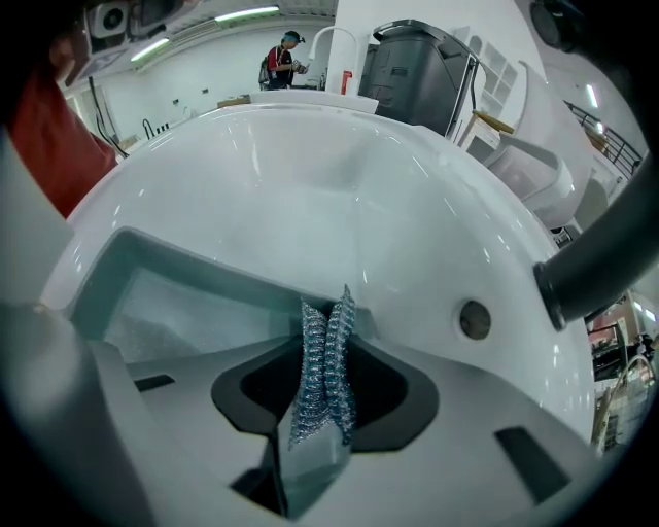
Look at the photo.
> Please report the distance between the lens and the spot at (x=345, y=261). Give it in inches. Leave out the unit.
6.5
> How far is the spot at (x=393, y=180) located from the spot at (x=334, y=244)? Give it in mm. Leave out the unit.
103
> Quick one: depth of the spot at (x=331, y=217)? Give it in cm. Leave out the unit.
19.4
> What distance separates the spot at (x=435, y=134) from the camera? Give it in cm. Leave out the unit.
19.2
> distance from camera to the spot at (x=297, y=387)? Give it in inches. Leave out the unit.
3.2
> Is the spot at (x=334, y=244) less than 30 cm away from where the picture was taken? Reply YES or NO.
YES
